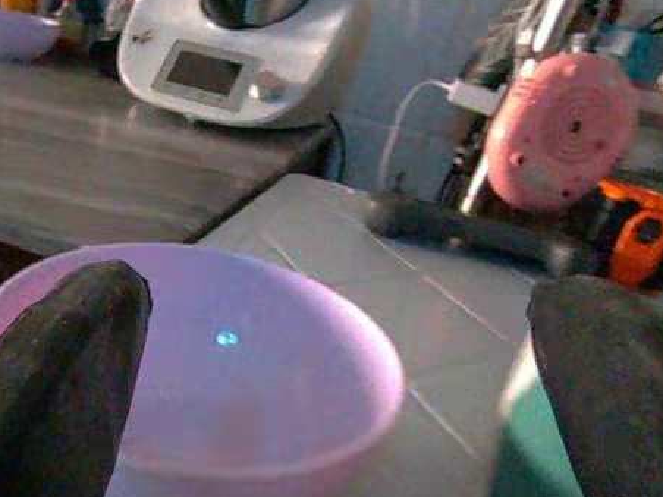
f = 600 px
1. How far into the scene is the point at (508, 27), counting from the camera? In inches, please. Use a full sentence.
By my estimate, the point at (508, 27) is 30.3 inches from the camera.
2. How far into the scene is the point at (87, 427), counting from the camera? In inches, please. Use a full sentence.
By my estimate, the point at (87, 427) is 2.8 inches from the camera.
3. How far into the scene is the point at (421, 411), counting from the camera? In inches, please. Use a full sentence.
By my estimate, the point at (421, 411) is 11.8 inches from the camera.
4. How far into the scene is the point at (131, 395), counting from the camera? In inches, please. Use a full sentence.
By my estimate, the point at (131, 395) is 3.5 inches from the camera.
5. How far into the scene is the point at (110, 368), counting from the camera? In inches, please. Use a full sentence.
By my estimate, the point at (110, 368) is 3.1 inches from the camera.
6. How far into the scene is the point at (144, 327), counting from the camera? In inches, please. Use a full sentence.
By my estimate, the point at (144, 327) is 3.8 inches from the camera.
